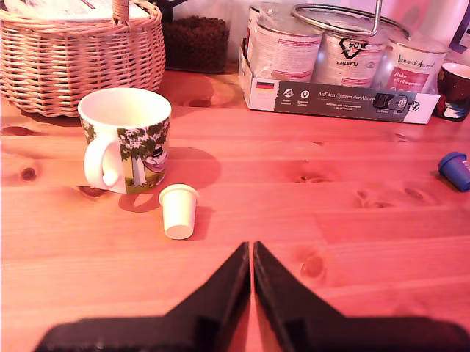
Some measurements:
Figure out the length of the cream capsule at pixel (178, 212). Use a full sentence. The estimated length of the cream capsule at pixel (178, 212) is 49 mm.
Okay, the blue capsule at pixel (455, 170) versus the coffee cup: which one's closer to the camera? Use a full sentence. In the comparison between the blue capsule at pixel (455, 170) and the coffee cup, the closer to the camera is the coffee cup.
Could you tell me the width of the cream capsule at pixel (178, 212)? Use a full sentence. For the cream capsule at pixel (178, 212), the width is 27 mm.
